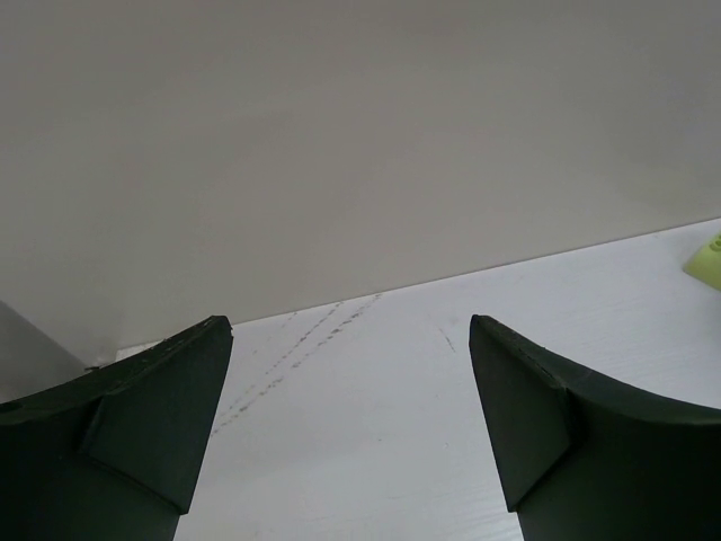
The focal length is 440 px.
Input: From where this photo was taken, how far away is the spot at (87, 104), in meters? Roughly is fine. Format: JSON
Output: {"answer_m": 0.23}
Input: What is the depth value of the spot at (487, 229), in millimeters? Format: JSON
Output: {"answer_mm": 367}
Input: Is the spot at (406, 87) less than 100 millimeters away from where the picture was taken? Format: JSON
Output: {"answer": false}
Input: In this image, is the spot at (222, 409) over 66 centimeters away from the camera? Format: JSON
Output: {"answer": false}
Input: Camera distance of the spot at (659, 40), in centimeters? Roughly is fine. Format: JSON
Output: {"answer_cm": 26}
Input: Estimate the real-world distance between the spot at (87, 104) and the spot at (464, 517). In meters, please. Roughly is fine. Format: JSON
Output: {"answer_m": 0.33}
